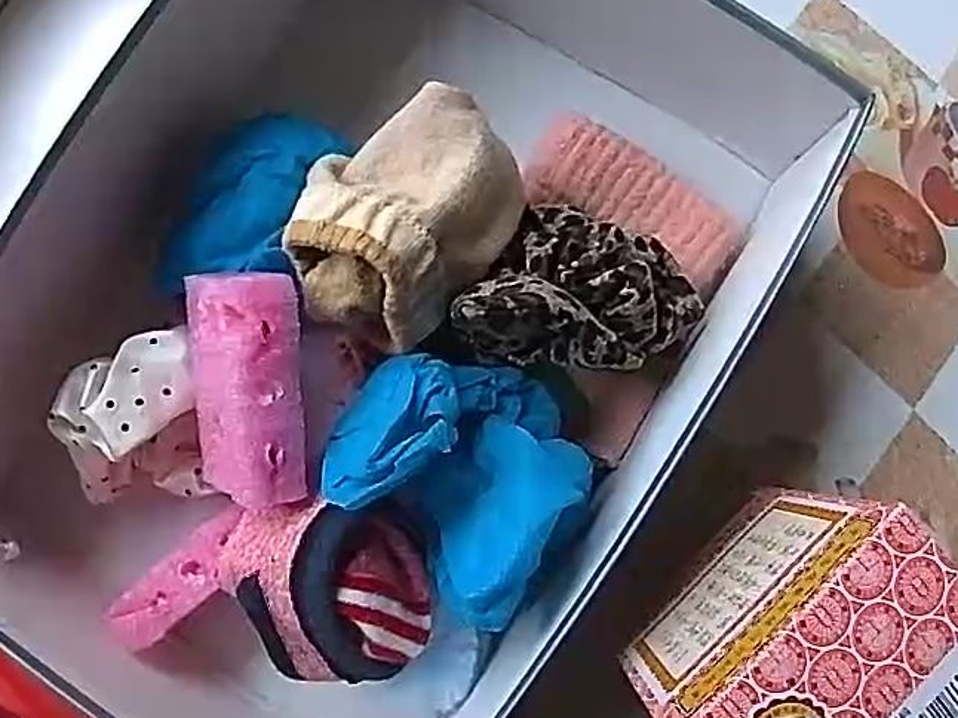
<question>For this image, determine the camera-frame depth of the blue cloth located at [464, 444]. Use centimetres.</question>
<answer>26.6cm.</answer>
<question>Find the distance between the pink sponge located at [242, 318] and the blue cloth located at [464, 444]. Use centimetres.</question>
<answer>7.4cm.</answer>
